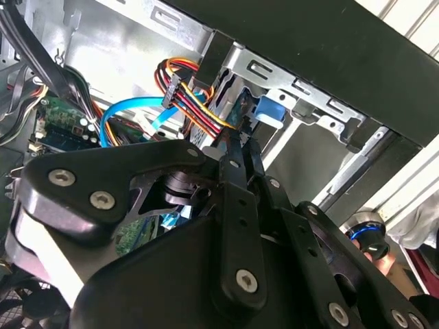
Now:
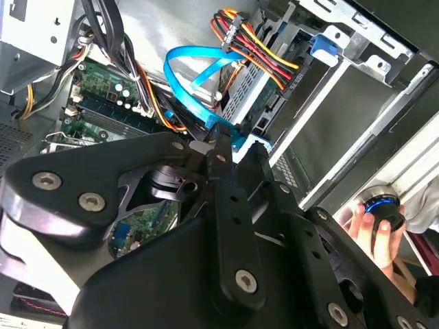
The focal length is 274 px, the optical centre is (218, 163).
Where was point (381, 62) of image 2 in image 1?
[333, 122]
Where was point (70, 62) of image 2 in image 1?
[31, 98]
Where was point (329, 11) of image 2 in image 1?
[265, 78]
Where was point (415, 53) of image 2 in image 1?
[366, 117]
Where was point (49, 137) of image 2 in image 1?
[14, 172]
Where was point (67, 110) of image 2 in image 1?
[31, 146]
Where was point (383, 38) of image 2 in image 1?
[329, 103]
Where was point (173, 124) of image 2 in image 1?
hidden
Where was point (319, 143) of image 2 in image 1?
[287, 184]
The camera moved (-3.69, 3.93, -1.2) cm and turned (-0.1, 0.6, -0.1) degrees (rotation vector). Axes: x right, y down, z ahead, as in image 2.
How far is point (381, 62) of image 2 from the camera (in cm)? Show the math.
Same point in image 1: (333, 122)
Lens distortion: small
Without the rotation = (333, 122) rotated by (0.1, -0.6, 0.1) degrees = (330, 122)
Disparity in y = 122 - 62 = 60 px
Pixels from centre = 122 - 163 = -41 px
Depth = (focal length * move down - pixels from centre * move ahead) / disparity = (274 * 3.93 - (-41) * (-1.2)) / 60 = (1076.82 - 49.2) / 60 = 1027.62 / 60 = 17.1 cm
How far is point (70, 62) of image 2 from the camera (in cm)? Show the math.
Same point in image 1: (31, 98)
Lens distortion: small
Without the rotation = (31, 98) rotated by (0.1, -0.6, 0.1) degrees = (27, 97)
Disparity in x = 27 - 70 = -43 px
Pixels from centre = 27 - 218 = -191 px
Depth = (focal length * move right - pixels from centre * move ahead) / disparity = (274 * (-3.69) - (-191) * (-1.2)) / (-43) = (-1011.06 - 229.2) / (-43) = -1240.26 / (-43) = 28.8 cm
